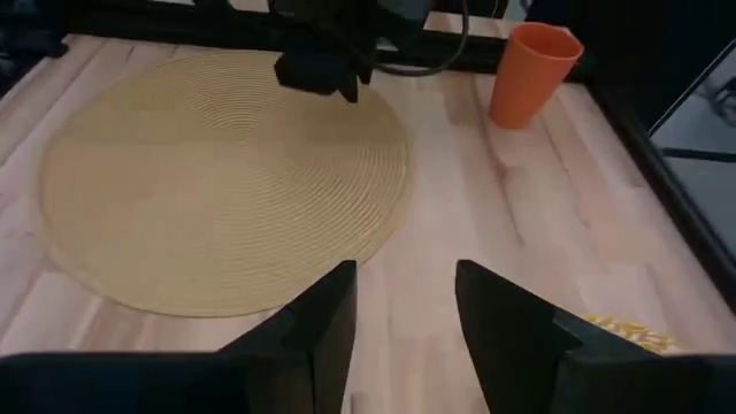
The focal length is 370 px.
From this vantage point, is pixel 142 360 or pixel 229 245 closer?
pixel 142 360

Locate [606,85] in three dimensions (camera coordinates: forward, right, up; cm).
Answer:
(53.3, 34.3, 17.8)

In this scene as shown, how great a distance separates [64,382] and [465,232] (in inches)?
13.44

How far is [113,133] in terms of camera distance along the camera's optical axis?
381mm

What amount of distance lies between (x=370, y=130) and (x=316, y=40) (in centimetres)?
12.0

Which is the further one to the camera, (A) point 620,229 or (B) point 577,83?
(B) point 577,83

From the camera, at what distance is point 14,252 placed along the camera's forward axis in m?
0.29

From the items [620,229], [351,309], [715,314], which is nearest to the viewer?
[351,309]

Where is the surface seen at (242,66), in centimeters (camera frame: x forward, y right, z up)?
(48.3, -16.4, 18.5)

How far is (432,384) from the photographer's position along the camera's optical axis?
0.27m

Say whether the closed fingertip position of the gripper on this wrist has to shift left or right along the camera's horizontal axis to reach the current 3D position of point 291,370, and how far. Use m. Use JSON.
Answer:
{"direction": "left", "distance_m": 0.020}

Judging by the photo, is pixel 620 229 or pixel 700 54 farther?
pixel 700 54

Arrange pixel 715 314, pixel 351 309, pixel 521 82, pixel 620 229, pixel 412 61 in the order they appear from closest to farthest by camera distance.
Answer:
pixel 351 309 < pixel 715 314 < pixel 620 229 < pixel 521 82 < pixel 412 61

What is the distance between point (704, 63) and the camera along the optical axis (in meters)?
1.38

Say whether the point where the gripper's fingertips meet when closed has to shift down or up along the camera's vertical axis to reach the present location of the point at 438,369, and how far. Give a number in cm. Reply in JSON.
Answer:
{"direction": "down", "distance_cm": 9.9}

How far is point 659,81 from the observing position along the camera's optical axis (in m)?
1.44

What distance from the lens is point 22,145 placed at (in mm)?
359

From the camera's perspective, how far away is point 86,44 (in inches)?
18.73

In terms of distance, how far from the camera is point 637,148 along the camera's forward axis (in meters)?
0.46

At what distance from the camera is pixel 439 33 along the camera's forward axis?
0.56 meters

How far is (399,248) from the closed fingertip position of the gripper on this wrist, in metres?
0.23

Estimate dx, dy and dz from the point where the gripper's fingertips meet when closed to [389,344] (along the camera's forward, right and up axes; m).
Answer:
(0.171, 0.005, -0.083)

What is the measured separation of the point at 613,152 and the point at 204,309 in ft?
1.60

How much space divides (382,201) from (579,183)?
23.0cm

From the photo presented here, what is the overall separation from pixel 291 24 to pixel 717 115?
8.686 ft

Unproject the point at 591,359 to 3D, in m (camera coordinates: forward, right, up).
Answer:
(0.054, 0.033, -0.022)

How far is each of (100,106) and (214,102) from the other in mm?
118
